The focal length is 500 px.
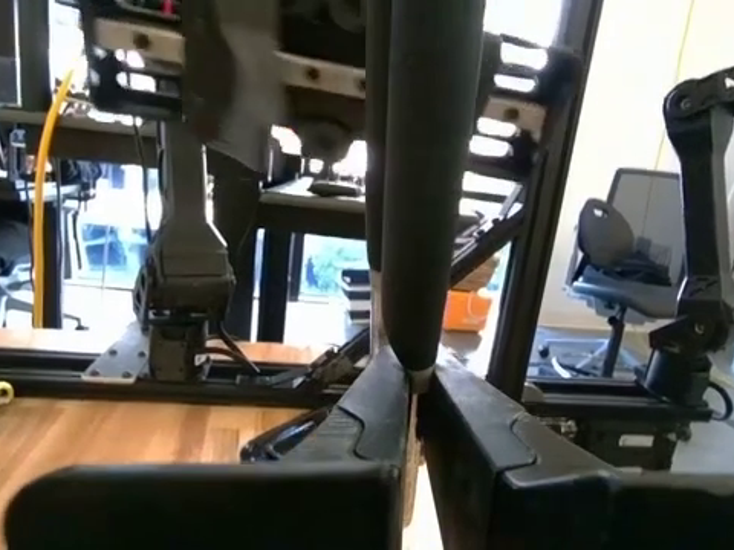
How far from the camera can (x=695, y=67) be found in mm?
2824

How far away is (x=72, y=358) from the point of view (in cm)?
54.6

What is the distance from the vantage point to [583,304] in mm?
3225

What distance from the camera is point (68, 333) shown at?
63.1 centimetres

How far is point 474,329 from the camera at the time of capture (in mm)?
3058

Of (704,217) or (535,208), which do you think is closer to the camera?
(535,208)

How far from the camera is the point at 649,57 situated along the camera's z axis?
2.839 m

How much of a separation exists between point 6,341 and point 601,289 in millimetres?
2135

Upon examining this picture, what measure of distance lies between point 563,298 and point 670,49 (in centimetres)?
155.5

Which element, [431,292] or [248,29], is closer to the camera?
[431,292]

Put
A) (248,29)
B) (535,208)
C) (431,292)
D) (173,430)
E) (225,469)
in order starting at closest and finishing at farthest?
(225,469) → (431,292) → (248,29) → (173,430) → (535,208)

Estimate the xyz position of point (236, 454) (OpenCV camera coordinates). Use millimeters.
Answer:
(-118, 163, 442)

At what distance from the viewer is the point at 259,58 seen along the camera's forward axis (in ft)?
0.544

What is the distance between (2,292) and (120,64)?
7.615 ft

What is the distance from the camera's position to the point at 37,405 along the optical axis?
1.563 ft

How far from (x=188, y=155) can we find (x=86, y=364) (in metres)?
0.271

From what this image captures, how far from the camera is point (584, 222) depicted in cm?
223.5

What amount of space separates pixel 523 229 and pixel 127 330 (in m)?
0.497

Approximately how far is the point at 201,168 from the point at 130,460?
271 mm

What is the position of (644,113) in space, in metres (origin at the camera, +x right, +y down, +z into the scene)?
(1.615, -0.939, 2.897)

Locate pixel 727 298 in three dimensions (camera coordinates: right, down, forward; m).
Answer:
(0.422, 0.028, 0.582)

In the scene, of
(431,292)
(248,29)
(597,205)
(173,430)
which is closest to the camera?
(431,292)

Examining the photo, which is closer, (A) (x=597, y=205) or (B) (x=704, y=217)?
(B) (x=704, y=217)
